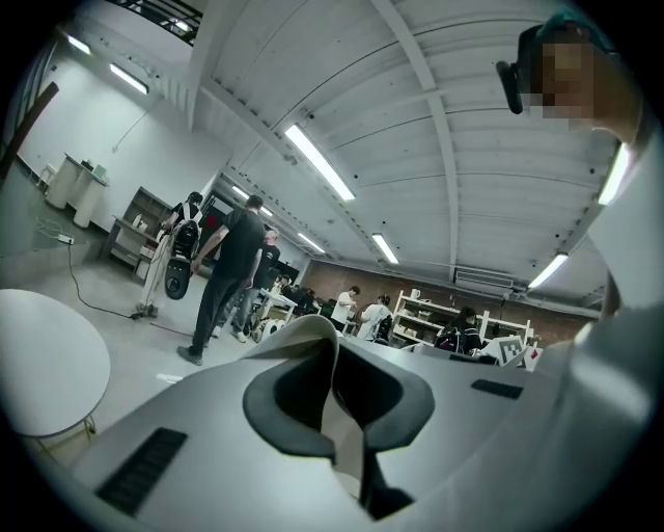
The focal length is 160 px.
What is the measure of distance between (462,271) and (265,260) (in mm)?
4065

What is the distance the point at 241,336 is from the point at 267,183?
318.2 cm

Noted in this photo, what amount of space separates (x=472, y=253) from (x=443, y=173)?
6.676 ft

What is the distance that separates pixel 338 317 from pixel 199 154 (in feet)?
14.623

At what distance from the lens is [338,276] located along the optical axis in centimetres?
542.3

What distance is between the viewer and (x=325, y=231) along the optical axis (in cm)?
464.2

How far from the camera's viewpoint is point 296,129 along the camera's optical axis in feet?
4.233

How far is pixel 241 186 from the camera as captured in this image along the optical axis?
11.318 ft

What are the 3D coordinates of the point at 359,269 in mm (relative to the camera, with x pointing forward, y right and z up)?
(5290, 1005, -251)

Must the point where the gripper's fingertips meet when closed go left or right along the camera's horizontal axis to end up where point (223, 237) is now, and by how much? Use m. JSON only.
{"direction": "left", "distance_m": 0.933}

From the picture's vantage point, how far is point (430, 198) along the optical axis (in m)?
1.960

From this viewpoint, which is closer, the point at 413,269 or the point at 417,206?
the point at 417,206

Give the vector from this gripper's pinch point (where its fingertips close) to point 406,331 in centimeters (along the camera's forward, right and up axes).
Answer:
(340.5, 189.6, -169.3)

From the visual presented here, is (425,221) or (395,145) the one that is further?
(425,221)

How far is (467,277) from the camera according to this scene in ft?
9.502

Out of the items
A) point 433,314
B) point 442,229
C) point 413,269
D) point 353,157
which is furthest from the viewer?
point 413,269

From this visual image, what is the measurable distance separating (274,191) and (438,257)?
13.932 ft

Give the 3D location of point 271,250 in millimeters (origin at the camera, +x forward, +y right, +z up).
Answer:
(2145, -833, 161)

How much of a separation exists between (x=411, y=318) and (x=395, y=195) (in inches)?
113.47

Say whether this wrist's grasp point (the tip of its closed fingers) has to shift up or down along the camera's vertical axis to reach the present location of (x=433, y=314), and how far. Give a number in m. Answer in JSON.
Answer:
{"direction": "down", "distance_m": 1.225}

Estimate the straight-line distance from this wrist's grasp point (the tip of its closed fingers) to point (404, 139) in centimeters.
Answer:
202.8

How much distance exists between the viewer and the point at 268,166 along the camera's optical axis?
105.62 inches

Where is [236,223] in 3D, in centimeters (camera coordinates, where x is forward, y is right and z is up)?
(126.3, -84.0, 34.3)

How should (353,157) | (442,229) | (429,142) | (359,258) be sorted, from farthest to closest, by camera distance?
(359,258), (442,229), (353,157), (429,142)

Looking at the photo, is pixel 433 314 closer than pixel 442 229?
No

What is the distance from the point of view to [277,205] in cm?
415.4

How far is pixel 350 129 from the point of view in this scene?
4.889 feet
